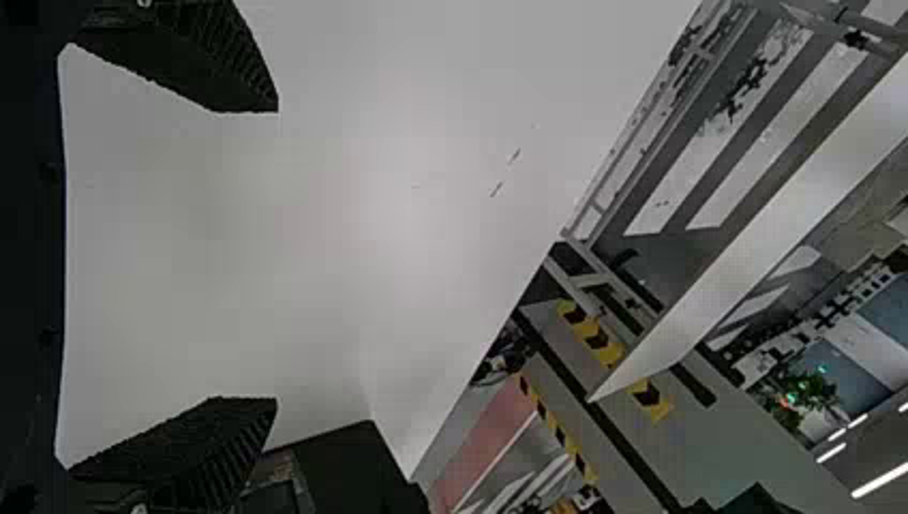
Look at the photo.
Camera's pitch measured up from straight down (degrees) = 57°
